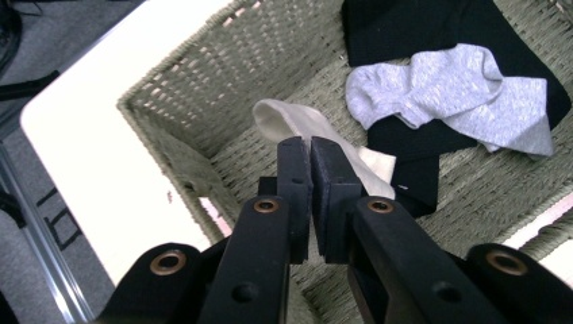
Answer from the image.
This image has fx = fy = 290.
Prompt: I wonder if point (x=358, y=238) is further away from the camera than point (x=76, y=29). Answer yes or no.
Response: No.

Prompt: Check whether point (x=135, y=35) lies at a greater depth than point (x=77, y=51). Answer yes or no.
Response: No.

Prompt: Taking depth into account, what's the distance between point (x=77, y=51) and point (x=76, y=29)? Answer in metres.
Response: Around 0.099m.

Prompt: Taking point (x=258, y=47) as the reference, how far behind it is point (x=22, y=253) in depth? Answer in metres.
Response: Around 0.774m.

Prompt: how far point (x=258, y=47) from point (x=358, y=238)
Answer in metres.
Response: Around 0.246m.

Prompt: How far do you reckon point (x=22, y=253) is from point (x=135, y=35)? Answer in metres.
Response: Around 1.141m.

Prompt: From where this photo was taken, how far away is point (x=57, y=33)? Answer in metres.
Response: Around 1.163m.

